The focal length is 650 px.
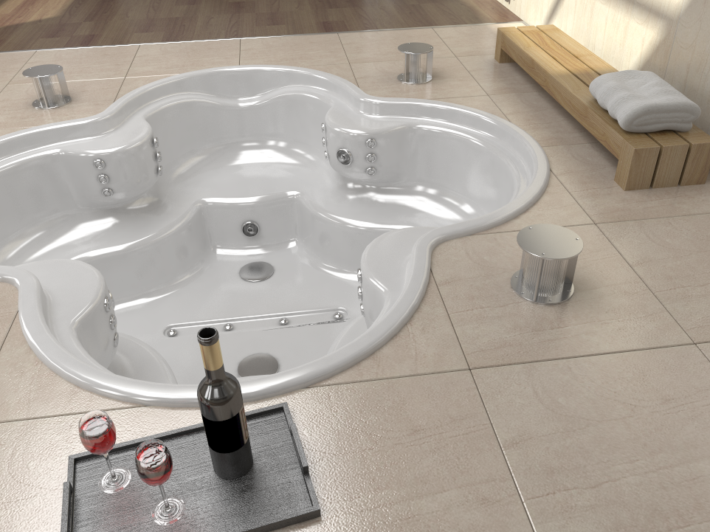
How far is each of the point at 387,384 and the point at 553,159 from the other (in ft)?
3.81

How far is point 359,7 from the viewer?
3.82 metres

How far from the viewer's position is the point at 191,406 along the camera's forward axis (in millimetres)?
1290

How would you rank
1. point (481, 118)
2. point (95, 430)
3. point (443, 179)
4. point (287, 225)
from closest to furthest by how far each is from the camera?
point (95, 430) < point (481, 118) < point (443, 179) < point (287, 225)

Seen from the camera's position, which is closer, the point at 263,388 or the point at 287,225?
the point at 263,388

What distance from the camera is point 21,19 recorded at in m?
3.74

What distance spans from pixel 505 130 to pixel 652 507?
152 cm

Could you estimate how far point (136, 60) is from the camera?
3.08 metres

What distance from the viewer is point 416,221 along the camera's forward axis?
260 centimetres

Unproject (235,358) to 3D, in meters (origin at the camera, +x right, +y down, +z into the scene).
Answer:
(-0.42, 0.33, 2.33)

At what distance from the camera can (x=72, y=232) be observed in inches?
99.8

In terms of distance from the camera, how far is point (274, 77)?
292cm

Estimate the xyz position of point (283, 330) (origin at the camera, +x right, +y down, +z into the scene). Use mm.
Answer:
(-266, 240, 2453)

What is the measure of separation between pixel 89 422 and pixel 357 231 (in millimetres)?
1648

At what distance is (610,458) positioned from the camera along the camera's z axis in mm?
1169

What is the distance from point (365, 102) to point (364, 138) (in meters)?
0.18

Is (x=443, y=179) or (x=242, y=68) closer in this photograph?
(x=443, y=179)

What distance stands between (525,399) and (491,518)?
0.28m

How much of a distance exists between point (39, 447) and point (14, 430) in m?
0.08

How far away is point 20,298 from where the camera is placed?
1.57 m

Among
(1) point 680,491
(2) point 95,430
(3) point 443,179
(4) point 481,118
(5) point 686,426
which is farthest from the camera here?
(3) point 443,179

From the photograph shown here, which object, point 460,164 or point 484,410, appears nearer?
point 484,410

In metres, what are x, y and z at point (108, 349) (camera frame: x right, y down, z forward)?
(-0.65, 0.22, 1.75)
